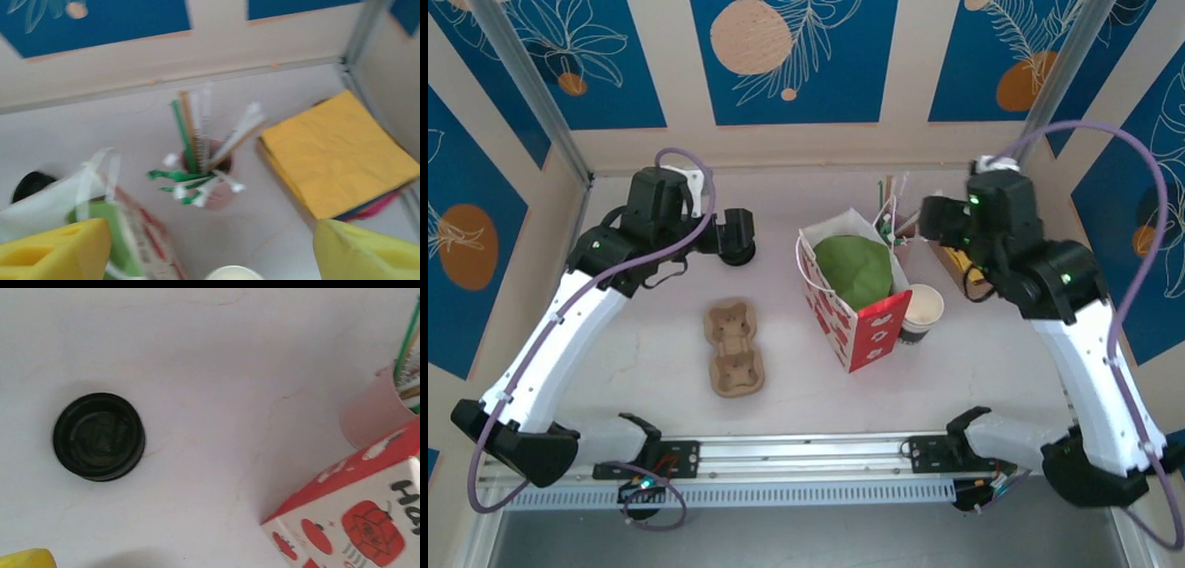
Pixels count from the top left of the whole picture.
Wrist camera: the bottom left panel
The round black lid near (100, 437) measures 9 centimeters across.
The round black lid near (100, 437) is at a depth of 38 centimeters.
